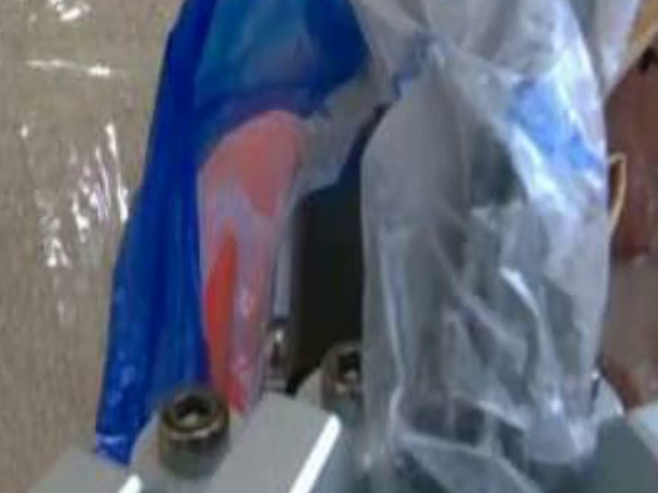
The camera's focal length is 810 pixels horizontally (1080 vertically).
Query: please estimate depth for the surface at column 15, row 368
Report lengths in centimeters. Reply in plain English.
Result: The distance from the camera to the surface at column 15, row 368 comes out to 36.5 cm.
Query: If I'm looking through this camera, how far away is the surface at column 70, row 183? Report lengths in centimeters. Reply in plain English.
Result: Looking through the camera, the surface at column 70, row 183 is about 38.4 cm away.
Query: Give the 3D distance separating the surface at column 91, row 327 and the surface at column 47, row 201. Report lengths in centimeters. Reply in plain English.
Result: The direct distance between the surface at column 91, row 327 and the surface at column 47, row 201 works out to 4.9 cm.
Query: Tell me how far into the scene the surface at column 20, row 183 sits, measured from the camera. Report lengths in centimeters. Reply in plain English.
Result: The depth of the surface at column 20, row 183 is 37.5 cm.
